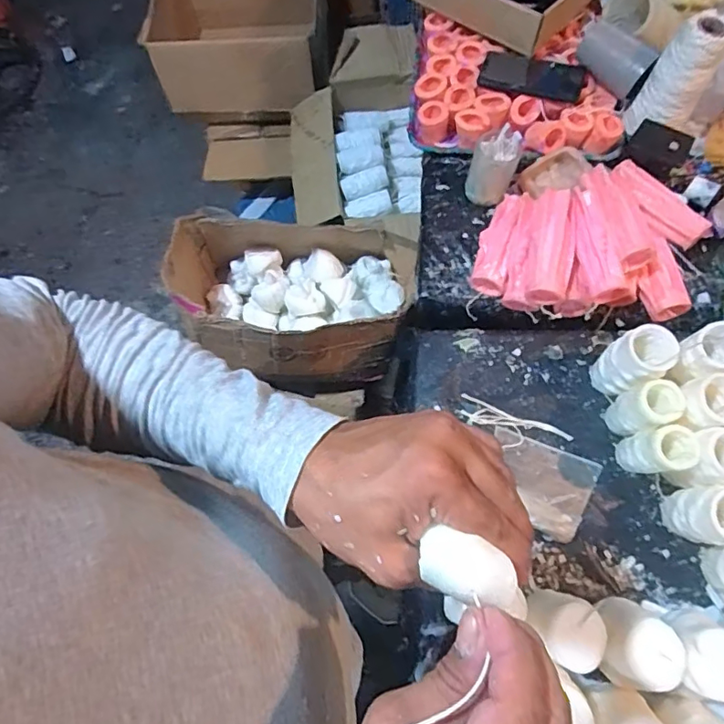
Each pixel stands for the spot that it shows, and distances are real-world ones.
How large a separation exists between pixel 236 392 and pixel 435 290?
51.8 cm

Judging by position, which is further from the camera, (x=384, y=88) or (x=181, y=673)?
(x=384, y=88)

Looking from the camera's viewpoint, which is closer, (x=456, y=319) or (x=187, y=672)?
(x=187, y=672)

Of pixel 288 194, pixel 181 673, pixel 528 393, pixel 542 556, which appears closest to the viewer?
pixel 181 673

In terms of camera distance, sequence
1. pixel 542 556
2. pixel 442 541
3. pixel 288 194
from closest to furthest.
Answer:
pixel 442 541
pixel 542 556
pixel 288 194

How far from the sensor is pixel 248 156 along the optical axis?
137.5 centimetres

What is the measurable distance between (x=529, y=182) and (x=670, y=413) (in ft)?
1.349

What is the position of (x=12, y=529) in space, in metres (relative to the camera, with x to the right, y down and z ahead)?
(-0.122, 0.059, 0.186)

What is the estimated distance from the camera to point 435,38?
0.902 m

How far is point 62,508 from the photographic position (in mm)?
208

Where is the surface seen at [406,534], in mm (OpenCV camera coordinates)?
(22, 83, 251)

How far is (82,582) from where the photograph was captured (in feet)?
0.649

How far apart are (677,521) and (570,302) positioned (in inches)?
11.90

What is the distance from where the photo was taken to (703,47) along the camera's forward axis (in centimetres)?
70.2

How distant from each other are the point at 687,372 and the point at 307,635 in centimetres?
56.9

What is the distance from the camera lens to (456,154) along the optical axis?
2.774ft

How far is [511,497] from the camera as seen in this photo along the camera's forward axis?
0.871 ft

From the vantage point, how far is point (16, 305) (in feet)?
1.006

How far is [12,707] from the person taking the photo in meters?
0.164

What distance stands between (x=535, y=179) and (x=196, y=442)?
70.0cm

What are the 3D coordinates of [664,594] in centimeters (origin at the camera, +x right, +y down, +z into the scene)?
(36.4, 28.0, 62.8)

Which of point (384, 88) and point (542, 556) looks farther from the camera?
point (384, 88)

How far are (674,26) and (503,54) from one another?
252 millimetres
